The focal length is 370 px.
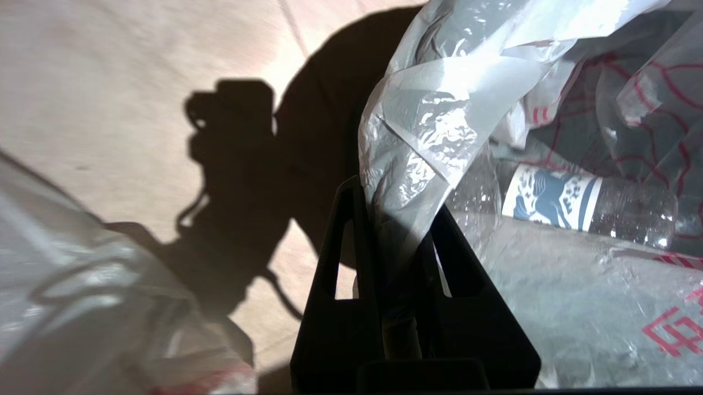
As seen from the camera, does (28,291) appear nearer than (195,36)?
Yes

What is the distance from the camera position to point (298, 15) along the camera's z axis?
348 mm

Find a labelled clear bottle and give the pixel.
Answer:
(562, 202)

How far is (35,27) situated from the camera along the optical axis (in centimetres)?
30.4

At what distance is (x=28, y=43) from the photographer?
1.000 feet

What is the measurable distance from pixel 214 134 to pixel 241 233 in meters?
0.100

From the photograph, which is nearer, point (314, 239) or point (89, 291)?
point (89, 291)

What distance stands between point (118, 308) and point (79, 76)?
0.199 metres

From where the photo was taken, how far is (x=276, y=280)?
389mm

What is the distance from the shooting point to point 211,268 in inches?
14.71

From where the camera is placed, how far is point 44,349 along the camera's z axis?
260 millimetres

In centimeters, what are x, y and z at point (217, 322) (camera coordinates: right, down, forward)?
(-14.2, 13.2, 38.7)

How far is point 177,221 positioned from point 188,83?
0.130 m

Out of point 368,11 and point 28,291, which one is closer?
point 28,291

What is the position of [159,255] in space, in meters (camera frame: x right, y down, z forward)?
(-0.188, 0.057, 0.360)

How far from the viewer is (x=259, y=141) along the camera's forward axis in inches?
14.19

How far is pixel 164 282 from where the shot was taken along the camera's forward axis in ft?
1.059

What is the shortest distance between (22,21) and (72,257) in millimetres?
197
